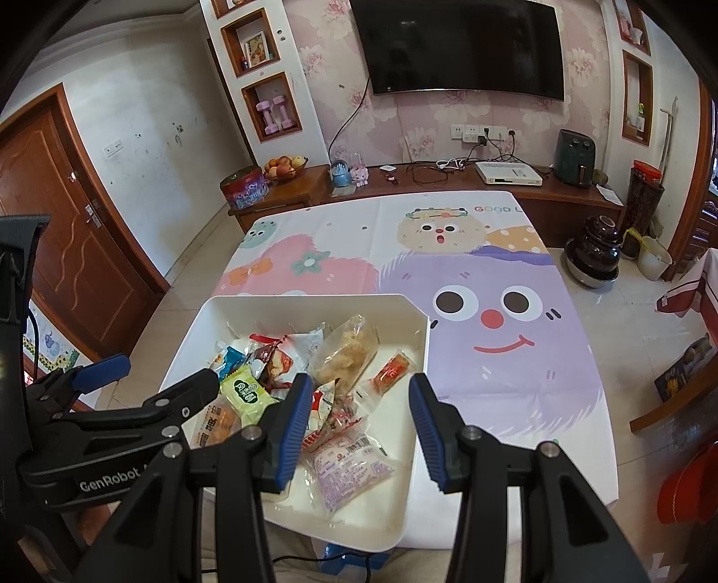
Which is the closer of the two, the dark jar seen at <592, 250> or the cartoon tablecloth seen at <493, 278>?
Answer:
the cartoon tablecloth
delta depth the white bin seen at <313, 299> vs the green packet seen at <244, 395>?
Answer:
around 71 mm
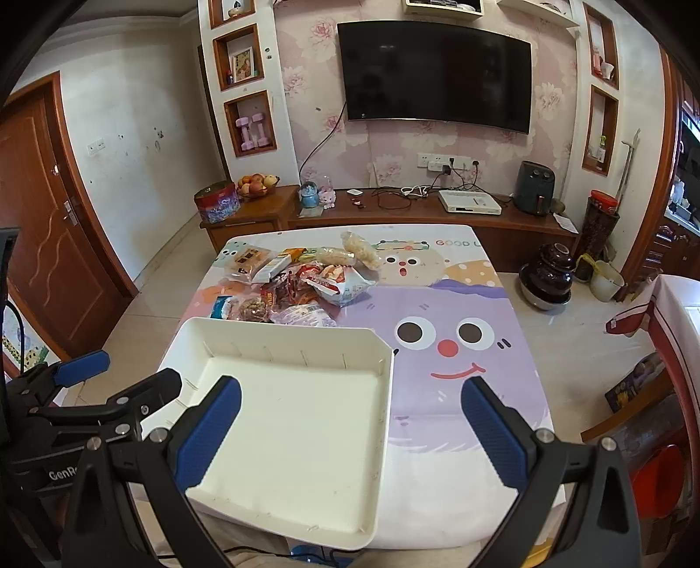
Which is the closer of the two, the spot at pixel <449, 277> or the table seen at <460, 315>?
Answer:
the table seen at <460, 315>
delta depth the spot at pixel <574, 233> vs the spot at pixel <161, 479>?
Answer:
around 1093 mm
